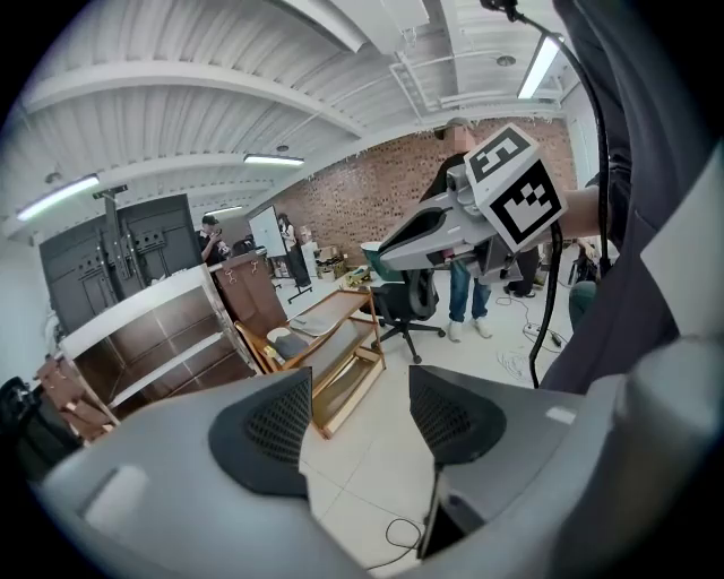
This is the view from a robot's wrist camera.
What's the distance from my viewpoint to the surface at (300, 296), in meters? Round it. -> roughly 3.22 m
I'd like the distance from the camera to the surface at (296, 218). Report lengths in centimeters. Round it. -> roughly 427 cm
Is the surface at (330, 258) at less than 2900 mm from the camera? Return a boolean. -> false
